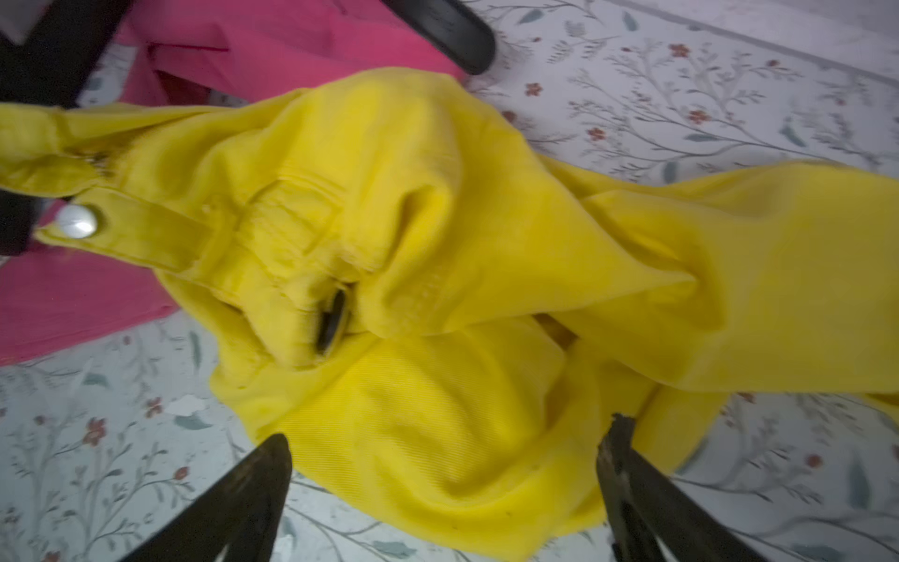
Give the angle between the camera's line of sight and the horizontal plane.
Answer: 71°
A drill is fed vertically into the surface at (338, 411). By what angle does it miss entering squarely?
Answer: 17°
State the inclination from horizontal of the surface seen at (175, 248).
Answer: 47°
